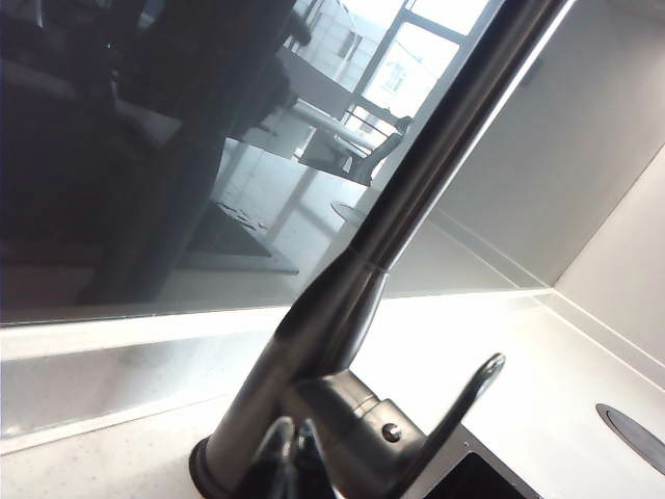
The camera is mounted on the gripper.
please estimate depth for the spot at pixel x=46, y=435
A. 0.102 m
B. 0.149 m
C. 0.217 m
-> C. 0.217 m
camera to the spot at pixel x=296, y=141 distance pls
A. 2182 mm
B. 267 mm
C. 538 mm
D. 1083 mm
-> B. 267 mm
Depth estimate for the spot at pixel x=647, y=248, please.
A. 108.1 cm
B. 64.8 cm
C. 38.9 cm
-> A. 108.1 cm
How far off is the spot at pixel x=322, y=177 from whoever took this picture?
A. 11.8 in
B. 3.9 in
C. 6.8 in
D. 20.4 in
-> A. 11.8 in
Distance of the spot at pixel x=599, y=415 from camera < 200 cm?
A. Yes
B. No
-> A. Yes
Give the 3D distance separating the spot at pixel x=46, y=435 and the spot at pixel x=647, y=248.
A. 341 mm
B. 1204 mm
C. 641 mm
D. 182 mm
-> B. 1204 mm
